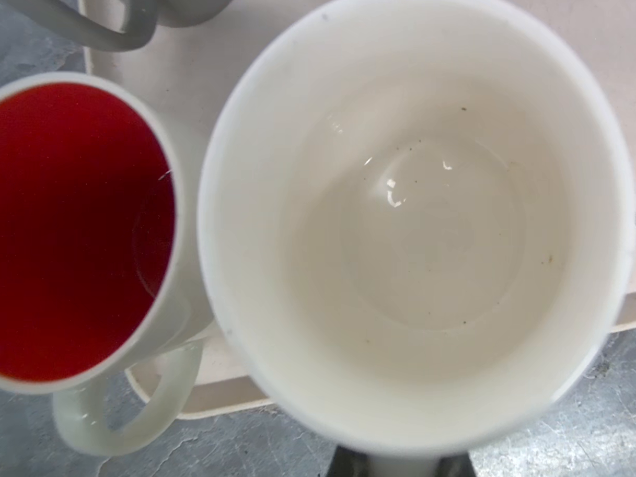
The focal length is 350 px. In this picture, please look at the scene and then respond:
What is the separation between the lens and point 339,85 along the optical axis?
0.08 meters

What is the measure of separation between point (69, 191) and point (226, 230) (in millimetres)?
109

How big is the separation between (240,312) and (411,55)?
0.06 metres

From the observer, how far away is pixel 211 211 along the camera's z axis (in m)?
0.08

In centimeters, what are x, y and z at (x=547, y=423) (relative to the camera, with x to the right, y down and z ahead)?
(10.8, 8.2, 14.8)

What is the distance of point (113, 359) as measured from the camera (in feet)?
0.37

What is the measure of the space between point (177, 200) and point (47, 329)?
2.66 inches

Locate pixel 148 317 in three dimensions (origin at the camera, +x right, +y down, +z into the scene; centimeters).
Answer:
(-4.2, 1.9, 10.7)

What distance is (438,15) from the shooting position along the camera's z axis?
0.06 meters

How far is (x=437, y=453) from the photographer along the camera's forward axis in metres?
0.06

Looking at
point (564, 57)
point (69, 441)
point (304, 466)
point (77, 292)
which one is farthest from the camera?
point (304, 466)

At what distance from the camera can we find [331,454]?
0.18 meters

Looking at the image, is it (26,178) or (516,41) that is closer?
(516,41)

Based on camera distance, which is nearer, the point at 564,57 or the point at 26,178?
the point at 564,57

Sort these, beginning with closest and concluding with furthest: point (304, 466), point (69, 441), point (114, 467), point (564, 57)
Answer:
point (564, 57)
point (69, 441)
point (304, 466)
point (114, 467)

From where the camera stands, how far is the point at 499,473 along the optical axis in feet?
0.51

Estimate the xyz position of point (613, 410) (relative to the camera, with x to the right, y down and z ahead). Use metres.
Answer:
(0.137, 0.076, 0.139)

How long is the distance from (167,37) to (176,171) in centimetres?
13.9

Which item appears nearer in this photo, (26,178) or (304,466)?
(26,178)

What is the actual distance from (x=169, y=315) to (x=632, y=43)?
0.22 m

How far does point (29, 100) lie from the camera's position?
0.13 metres

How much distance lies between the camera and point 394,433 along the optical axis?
0.06 meters
